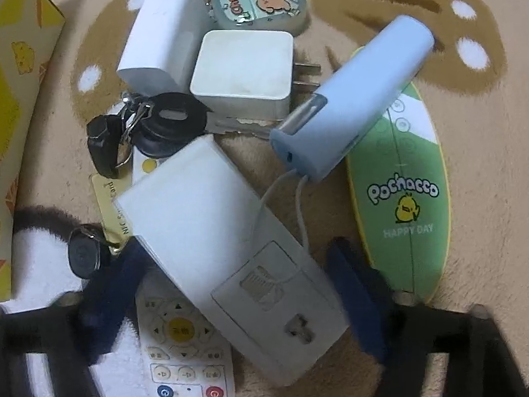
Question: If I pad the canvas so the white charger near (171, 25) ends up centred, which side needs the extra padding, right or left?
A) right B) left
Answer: B

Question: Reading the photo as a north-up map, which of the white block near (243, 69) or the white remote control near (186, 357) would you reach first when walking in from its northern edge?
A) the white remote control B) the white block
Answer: B

